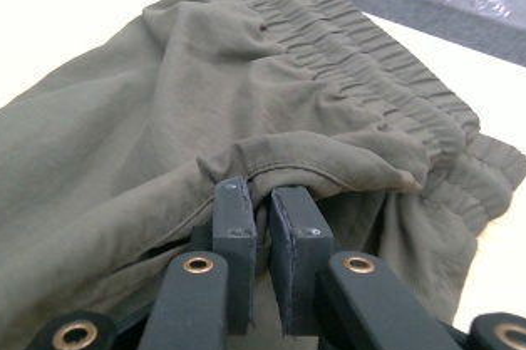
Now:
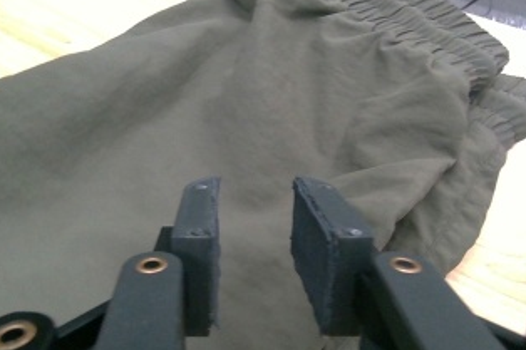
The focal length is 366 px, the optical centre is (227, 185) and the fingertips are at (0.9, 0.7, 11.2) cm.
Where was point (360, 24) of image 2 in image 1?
[299, 71]
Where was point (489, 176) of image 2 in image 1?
[458, 276]
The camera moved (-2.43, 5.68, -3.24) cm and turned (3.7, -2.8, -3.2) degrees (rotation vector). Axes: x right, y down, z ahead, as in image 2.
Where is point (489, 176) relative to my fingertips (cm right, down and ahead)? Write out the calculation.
In image 1: (458, 276)
Lens distortion: small
With the camera's turn undone = (458, 276) rotated by (-3.7, 2.8, 3.2) degrees = (482, 319)
Disparity in y = 319 - 176 = 143 px
Pixels from centre = 319 - 185 = 134 px
Depth = (focal length * move down - pixels from centre * move ahead) / disparity = (366 * 5.68 - 134 * (-3.24)) / 143 = (2078.88 - (-434.16)) / 143 = 2513.04 / 143 = 17.6 cm
Right of the camera ≈ 12.8 cm
Down from the camera ≈ -0.4 cm
Offset = (right, down, depth) - fingertips = (12.8, -0.4, 17.6) - (0.9, 0.7, 11.2) = (11.9, -1.1, 6.4) cm
Would closing now pinch that exact spot? no
